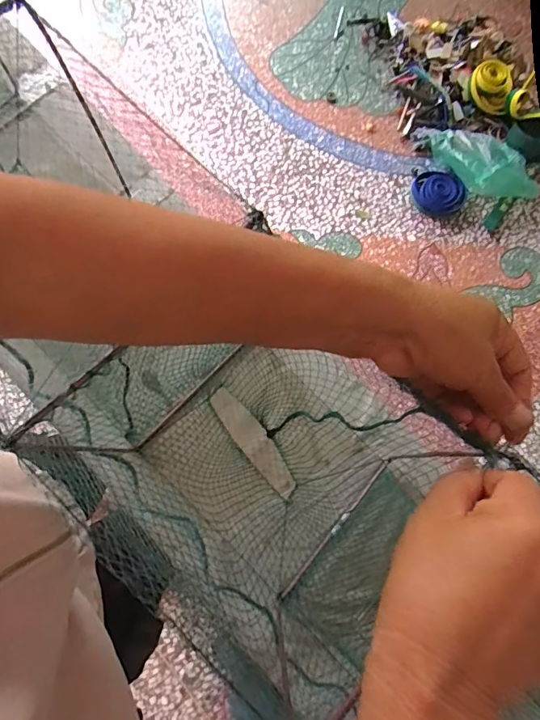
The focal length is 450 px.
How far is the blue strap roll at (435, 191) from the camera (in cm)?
137.7
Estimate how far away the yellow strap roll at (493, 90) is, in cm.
140.9
